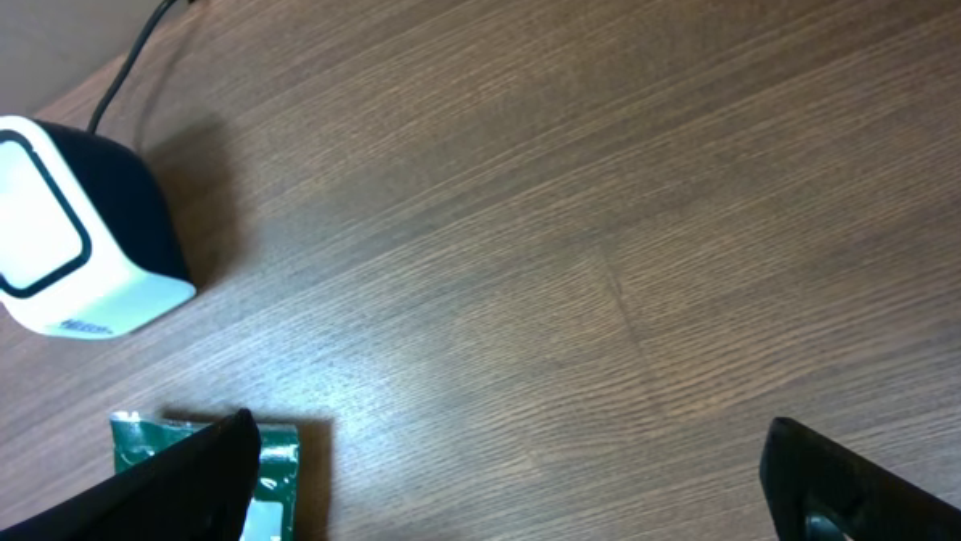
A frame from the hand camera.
Please say if the green-and-white plastic packet is on the left or right of the tool.
=> left
Is the green-and-white plastic packet still farther away than 0.07 metres along the line the tool tip is pointing? (yes/no)
=> yes
